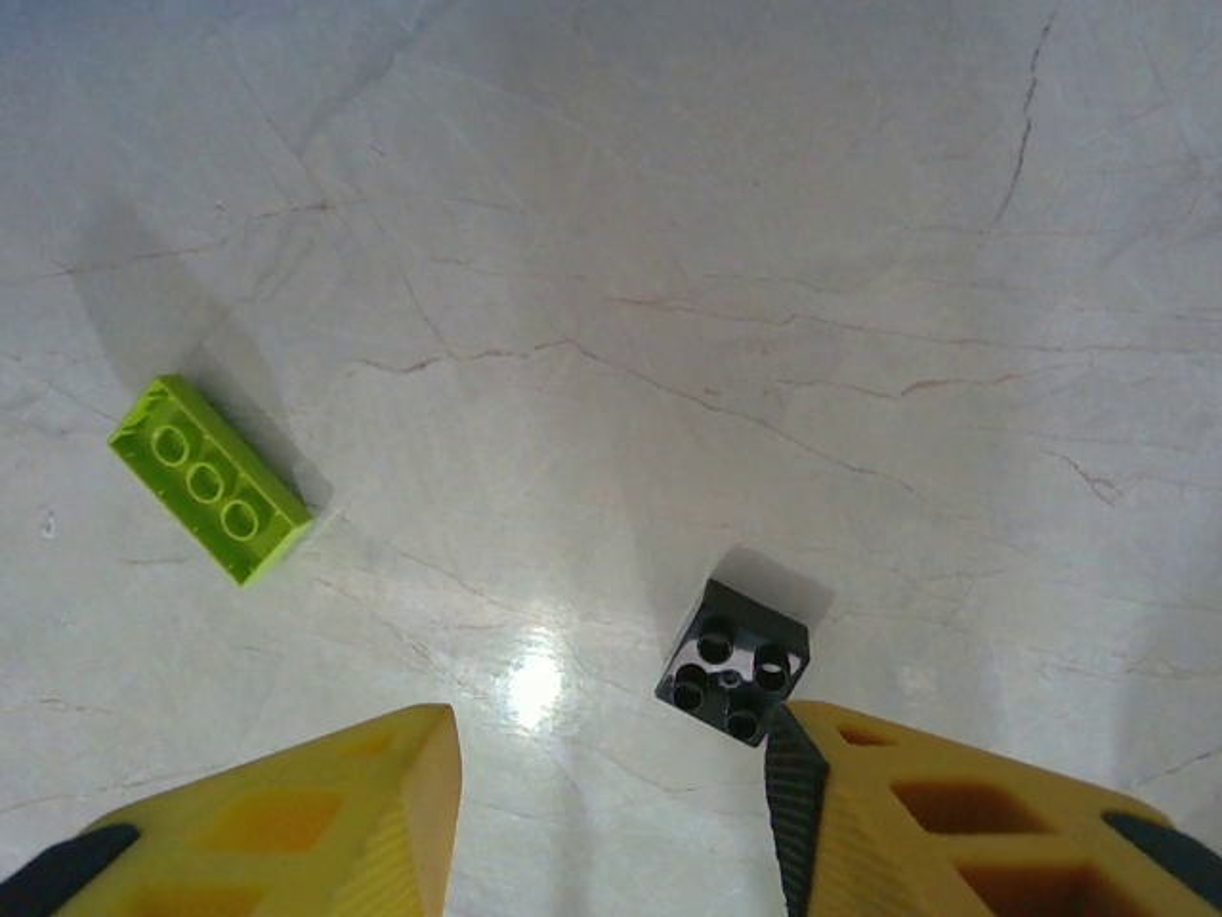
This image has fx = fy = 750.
Quick check: width of the tiny black cube @ (739,660)? In centimetres, please. Roughly is fine.
3cm.

the depth at the tiny black cube @ (739,660)? In centimetres, please. Roughly is fine.
20cm.

